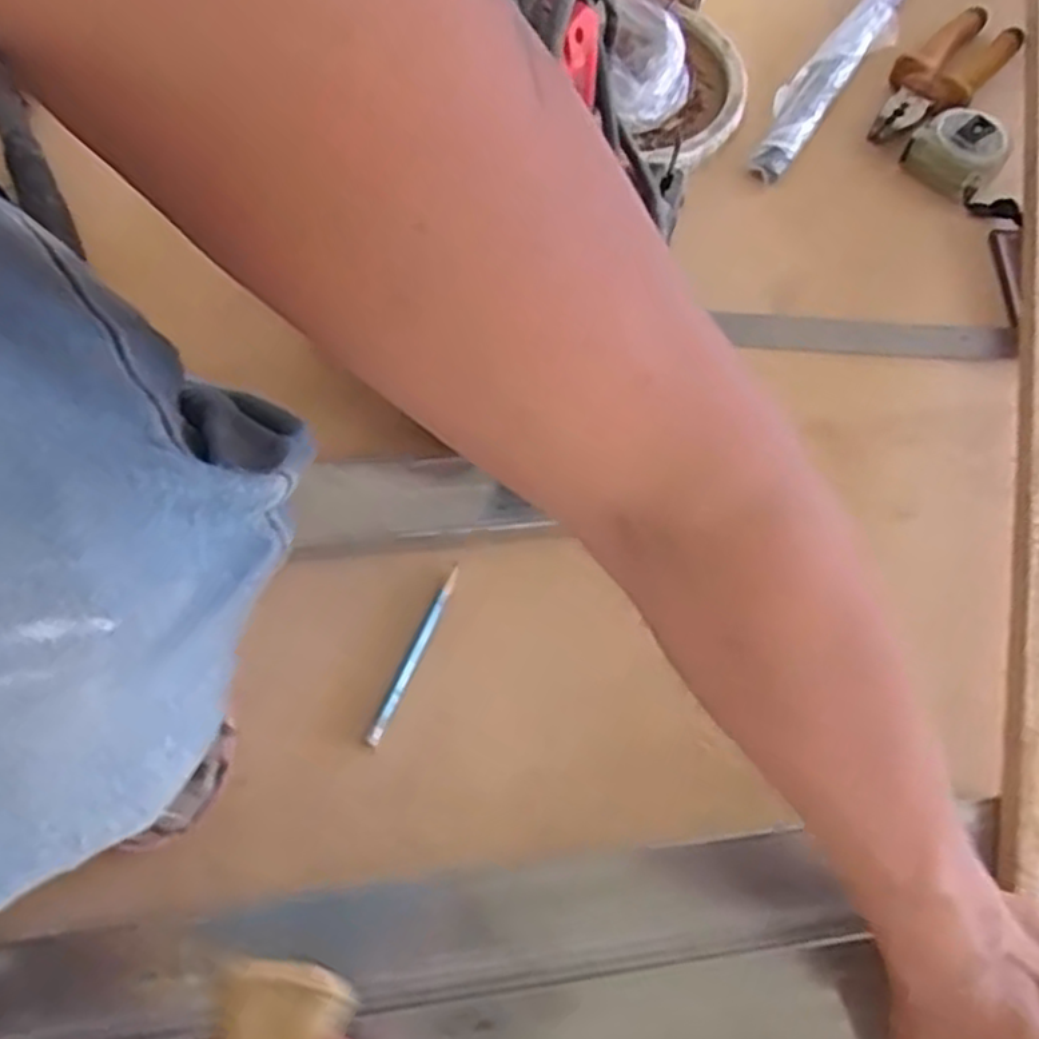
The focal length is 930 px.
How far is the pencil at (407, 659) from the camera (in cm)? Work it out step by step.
Opposite edges: (456, 568), (367, 748)
Physical span across the line of sight: about 11.0 cm
Apparent span = sqrt((456 - 367)^2 + (748 - 568)^2) = 201 px
Distance = focal length * physical span / apparent span = 930 * 11.0 / 201 = 50.9 cm
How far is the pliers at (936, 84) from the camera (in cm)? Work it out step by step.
Opposite edges: (868, 139), (1023, 31)
Physical span across the line of sight: about 14.9 cm
Apparent span = sqrt((1023 - 868)^2 + (139 - 31)^2) = 189 px
Distance = focal length * physical span / apparent span = 930 * 14.9 / 189 = 73.3 cm
